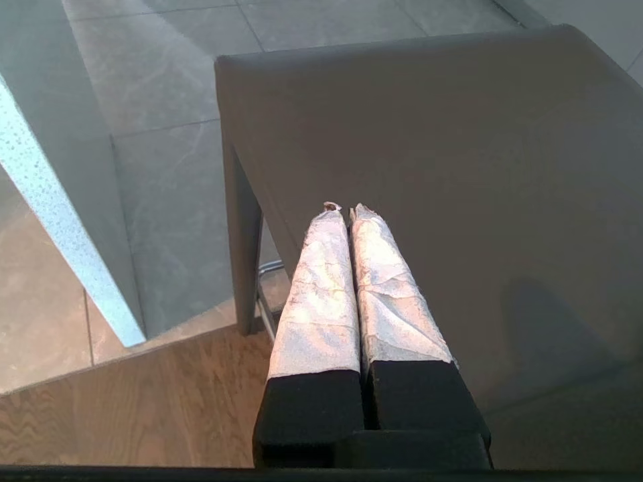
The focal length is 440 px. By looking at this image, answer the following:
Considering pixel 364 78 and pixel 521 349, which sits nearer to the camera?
pixel 521 349

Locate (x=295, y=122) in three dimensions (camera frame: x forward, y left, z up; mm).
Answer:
(364, 21, 99)

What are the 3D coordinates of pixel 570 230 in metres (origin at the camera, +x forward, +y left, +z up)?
(0.329, -0.188, 0.008)

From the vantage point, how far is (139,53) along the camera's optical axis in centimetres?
134.7

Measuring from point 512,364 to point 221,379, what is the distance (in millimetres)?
636

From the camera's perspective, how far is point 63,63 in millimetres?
671

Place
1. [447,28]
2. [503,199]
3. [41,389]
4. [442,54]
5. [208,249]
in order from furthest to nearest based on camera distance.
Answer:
[447,28] > [208,249] > [41,389] > [442,54] > [503,199]

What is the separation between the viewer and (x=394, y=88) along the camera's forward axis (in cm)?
40.0

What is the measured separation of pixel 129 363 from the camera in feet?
2.58

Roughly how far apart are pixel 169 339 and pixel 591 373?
2.399 ft

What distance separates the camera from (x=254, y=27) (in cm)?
149.7

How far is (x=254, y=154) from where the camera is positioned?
1.135ft

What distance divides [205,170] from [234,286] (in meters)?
0.47

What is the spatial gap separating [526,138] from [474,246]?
138mm

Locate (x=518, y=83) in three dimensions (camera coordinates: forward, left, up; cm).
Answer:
(42.1, -18.9, 15.1)

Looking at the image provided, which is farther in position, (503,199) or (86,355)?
(86,355)

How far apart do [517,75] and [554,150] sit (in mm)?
97

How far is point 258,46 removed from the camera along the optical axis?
143.6cm

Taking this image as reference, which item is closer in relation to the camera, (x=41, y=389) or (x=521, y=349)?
(x=521, y=349)

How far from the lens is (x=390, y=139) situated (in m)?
0.36

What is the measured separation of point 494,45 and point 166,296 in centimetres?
72.2

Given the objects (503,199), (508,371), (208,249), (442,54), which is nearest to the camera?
(508,371)

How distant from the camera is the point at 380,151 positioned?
0.35 metres
